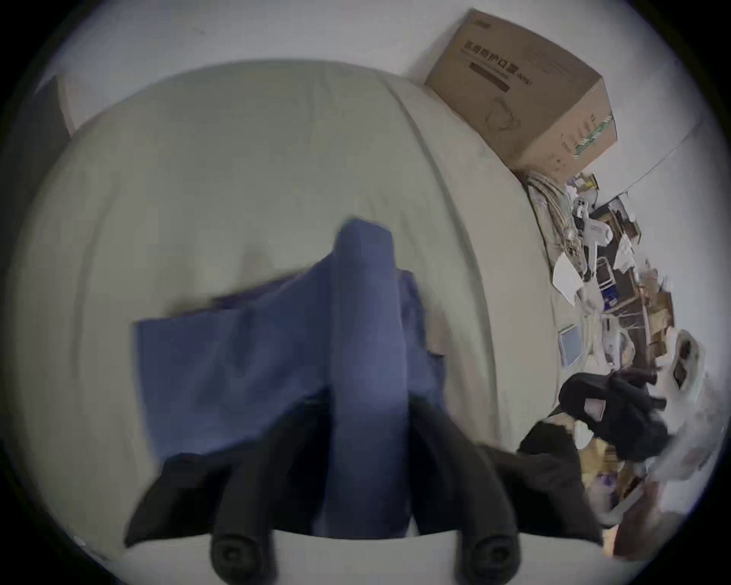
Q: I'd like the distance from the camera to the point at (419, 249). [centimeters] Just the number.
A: 23.8
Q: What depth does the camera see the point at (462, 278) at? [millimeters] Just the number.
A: 247
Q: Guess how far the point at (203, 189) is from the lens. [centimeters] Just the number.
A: 17.6
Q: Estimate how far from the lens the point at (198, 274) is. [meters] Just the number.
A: 0.151
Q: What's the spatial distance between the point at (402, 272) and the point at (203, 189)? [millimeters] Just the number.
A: 239
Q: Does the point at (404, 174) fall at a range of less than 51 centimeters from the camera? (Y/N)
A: Y
